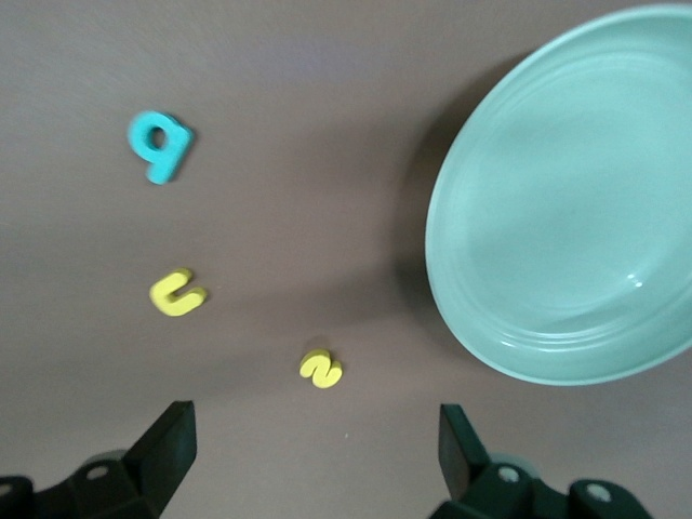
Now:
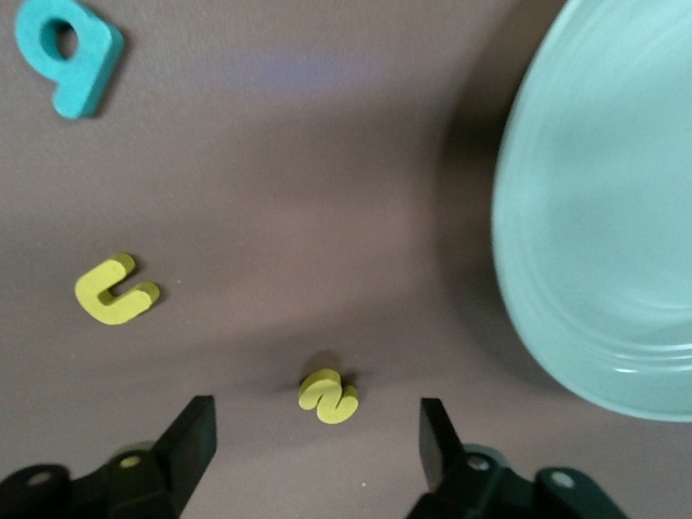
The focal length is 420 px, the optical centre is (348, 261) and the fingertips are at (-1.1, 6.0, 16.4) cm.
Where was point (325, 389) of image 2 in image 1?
[318, 362]
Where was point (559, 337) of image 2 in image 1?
[480, 327]
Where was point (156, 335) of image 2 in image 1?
[203, 324]
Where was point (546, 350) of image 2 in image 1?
[468, 336]
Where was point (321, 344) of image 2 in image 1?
[316, 330]
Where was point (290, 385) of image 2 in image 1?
[293, 359]
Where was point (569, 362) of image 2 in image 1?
[485, 344]
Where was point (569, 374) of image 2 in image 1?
[484, 352]
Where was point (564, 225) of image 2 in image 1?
[481, 251]
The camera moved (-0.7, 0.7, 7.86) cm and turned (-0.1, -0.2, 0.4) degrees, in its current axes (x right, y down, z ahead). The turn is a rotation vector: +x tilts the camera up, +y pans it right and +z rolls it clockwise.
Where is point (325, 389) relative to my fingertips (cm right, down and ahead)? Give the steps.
Same point in image 1: (318, 362)
Lens distortion: small
Without the rotation = (318, 362) rotated by (0.1, 0.2, -0.4) degrees = (320, 361)
Disparity in y = 361 − 389 = -28 px
Pixels from centre = 361 − 261 = 100 px
Depth = (focal length × move down − pixels from centre × move ahead) ÷ disparity = (420 × 0.7 − 100 × 7.86) ÷ (-28) = (294 − 786) ÷ (-28) = -492 ÷ (-28) = 17.6 cm
Right of the camera = (x − centre x) × depth ÷ focal length = (325 − 348) × 17.6 ÷ 420 = -1.0 cm
Down from the camera = (y − centre y) × depth ÷ focal length = (389 − 261) × 17.6 ÷ 420 = 5.4 cm
Offset = (right, down, depth) − fingertips = (-1.0, 5.4, 17.6) − (-1.1, 6.0, 16.4) = (0.1, -0.6, 1.2) cm
Between the fingers? maybe
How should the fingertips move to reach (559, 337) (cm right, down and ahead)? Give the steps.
Same point in image 1: (480, 327)
Lens distortion: small
Without the rotation = (480, 327) rotated by (0.1, 0.2, -0.4) degrees = (482, 325)
Disparity in x = 482 − 559 = -77 px
Pixels from centre = 482 − 348 = 134 px
Depth = (focal length × move right − pixels from centre × move ahead) ÷ disparity = (420 × (-0.7) − 134 × 7.86) ÷ (-77) = (-294 − 1053.24) ÷ (-77) = -1347.24 ÷ (-77) = 17.5 cm
Right of the camera = (x − centre x) × depth ÷ focal length = (559 − 348) × 17.5 ÷ 420 = 8.8 cm
Down from the camera = (y − centre y) × depth ÷ focal length = (337 − 261) × 17.5 ÷ 420 = 3.2 cm
Offset = (right, down, depth) − fingertips = (8.8, 3.2, 17.5) − (-1.1, 6.0, 16.4) = (9.9, -2.8, 1.1) cm
Between the fingers? no
